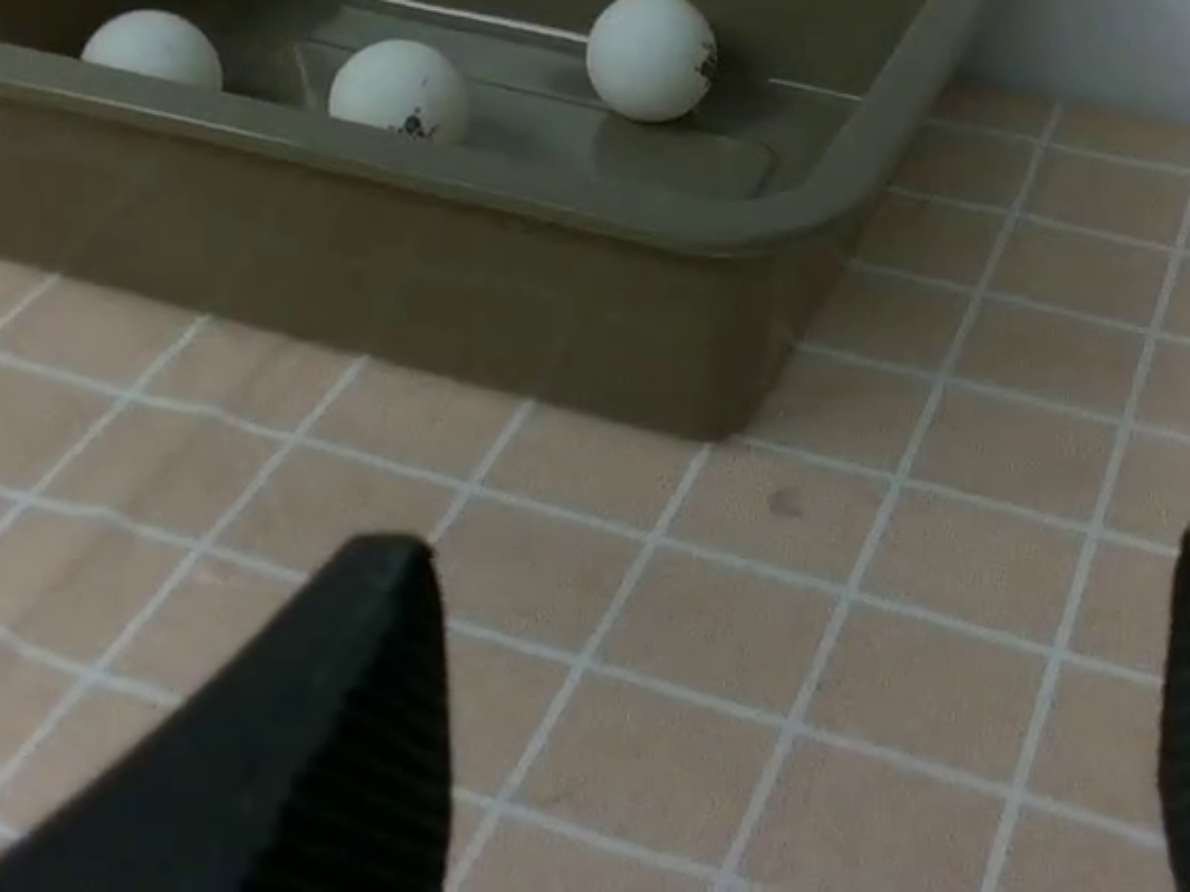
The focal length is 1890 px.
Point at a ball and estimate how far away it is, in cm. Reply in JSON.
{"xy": [647, 40], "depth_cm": 56.4}
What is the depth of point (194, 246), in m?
0.478
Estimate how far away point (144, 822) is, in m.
0.083
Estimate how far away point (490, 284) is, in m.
0.442
